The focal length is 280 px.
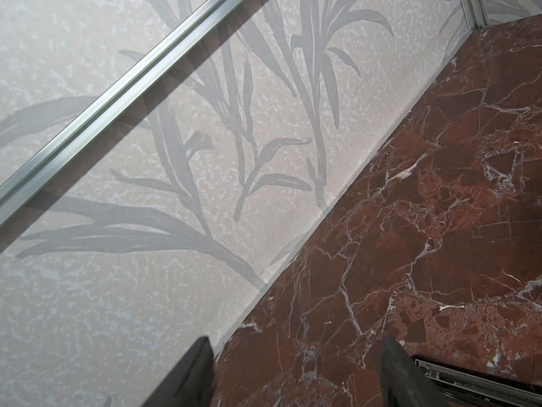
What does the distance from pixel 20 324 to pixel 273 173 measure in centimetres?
43.6

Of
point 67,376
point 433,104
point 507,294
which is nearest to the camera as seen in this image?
point 507,294

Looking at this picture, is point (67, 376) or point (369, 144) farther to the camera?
point (369, 144)

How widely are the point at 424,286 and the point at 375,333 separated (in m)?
0.085

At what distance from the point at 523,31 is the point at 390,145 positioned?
342 millimetres

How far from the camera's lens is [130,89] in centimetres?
39.8

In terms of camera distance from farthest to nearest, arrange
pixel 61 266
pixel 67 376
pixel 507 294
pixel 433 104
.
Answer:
pixel 433 104 > pixel 67 376 > pixel 61 266 > pixel 507 294

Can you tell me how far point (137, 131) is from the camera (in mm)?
444

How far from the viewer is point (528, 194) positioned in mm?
332

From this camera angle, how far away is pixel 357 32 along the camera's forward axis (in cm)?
55.9

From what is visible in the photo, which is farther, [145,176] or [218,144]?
[218,144]

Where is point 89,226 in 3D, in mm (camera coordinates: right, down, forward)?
(-269, 30, 449)

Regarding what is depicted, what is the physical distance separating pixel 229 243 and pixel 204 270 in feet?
0.208

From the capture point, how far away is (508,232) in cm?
32.3

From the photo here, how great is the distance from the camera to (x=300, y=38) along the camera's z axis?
514 mm

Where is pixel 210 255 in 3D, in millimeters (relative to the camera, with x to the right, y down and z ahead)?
(-109, 88, 538)

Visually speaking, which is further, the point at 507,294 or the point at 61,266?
the point at 61,266

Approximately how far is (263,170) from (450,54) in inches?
21.41

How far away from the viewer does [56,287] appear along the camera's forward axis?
1.473 feet

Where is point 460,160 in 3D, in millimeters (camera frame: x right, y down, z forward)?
(313, -66, 431)

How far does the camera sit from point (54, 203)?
42.4 centimetres

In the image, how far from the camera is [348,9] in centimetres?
54.0

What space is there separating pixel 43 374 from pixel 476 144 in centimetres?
75.8
